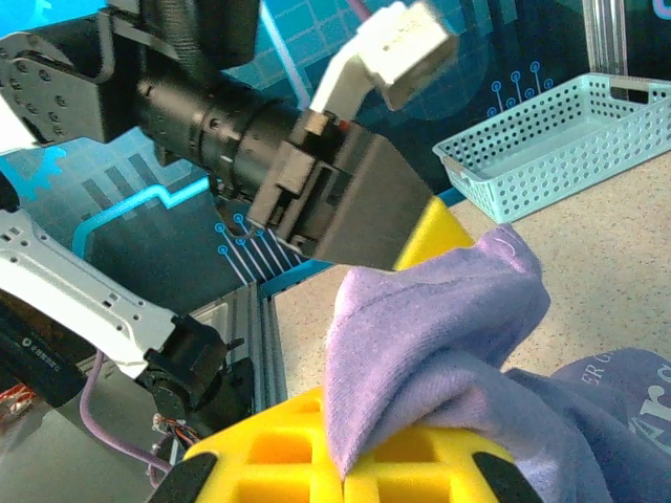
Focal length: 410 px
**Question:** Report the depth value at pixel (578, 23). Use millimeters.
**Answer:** 676mm

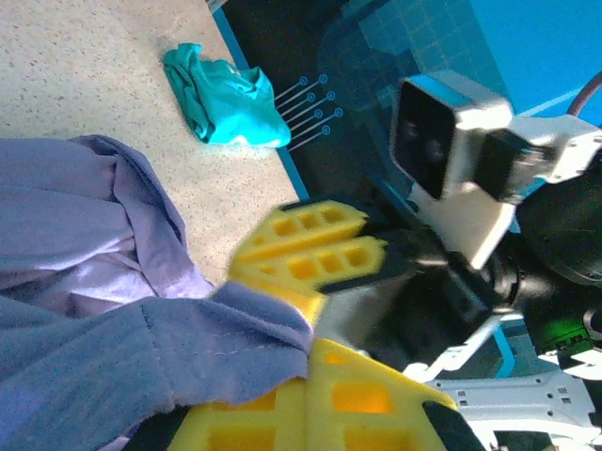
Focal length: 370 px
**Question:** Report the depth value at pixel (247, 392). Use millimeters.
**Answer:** 69mm

